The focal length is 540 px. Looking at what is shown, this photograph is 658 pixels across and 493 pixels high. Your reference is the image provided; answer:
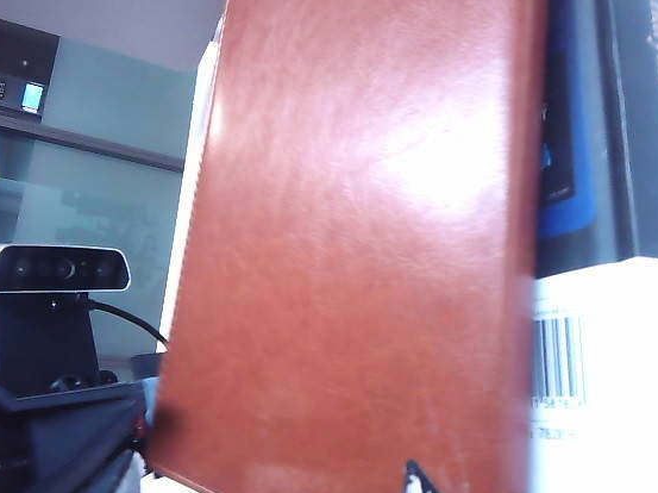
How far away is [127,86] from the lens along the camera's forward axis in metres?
2.293

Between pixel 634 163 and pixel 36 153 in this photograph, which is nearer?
pixel 634 163

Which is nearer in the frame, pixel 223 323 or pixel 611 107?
pixel 611 107

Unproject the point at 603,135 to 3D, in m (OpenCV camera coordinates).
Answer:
(0.063, -0.026, 0.126)

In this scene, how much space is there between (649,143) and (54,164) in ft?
7.708

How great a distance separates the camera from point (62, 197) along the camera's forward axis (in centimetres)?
212.6

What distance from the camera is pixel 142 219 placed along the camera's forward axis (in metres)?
2.197

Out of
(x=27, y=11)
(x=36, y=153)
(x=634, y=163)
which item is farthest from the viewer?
(x=36, y=153)

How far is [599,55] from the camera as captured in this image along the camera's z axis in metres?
0.133

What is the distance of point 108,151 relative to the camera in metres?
2.203

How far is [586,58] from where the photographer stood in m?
0.133

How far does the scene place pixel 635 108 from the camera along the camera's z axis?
0.127 m

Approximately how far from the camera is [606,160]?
4.89 inches

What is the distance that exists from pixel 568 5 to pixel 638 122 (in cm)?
3.8

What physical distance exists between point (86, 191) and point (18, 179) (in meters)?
0.252

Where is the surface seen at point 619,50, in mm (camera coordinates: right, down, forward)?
(70, -47, 131)

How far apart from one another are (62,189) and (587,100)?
229.9 centimetres

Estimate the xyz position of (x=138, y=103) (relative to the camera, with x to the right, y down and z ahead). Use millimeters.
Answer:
(-809, -610, 2292)

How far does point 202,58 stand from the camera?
2.427 feet

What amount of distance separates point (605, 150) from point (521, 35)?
0.034 metres

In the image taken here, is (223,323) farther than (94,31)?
No

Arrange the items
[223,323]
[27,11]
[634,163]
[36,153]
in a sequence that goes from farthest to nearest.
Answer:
[36,153], [27,11], [223,323], [634,163]

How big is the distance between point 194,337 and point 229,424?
35 millimetres
